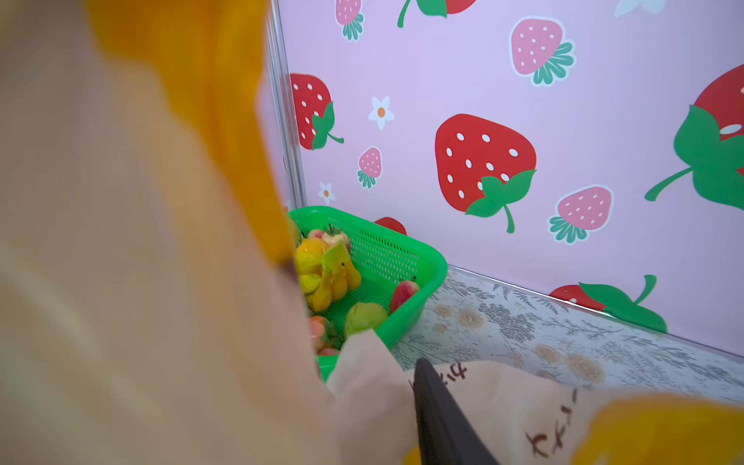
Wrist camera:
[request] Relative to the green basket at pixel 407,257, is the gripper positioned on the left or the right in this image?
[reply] left
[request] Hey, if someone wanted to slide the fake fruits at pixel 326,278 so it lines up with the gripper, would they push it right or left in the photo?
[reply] right
